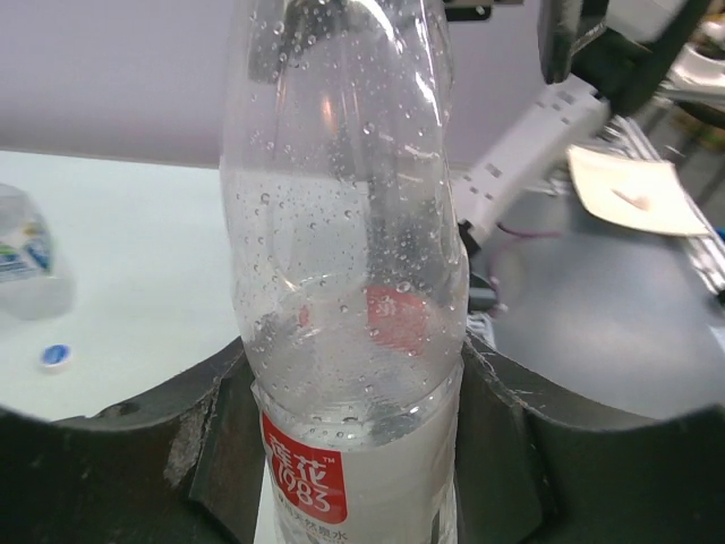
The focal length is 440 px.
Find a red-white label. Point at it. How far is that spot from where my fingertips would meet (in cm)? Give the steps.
Where the fingertips would meet: pixel (360, 328), depth ≈ 14.9 cm
Red-white label: pixel (397, 314), depth ≈ 10.4 cm
Forward = object depth − fingertip depth = 10.4 − 14.9 = -4.5 cm
Right of the fingertips ≈ 0.9 cm
Down from the fingertips ≈ -0.9 cm
Total distance = √(forward² + right² + down²) = √((-4.5)² + 0.9² + (-0.9)²) = 4.7 cm
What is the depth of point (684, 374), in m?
0.580
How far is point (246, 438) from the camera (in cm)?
10.4
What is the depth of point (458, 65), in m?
0.679
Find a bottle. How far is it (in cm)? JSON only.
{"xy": [36, 280], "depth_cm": 47.9}
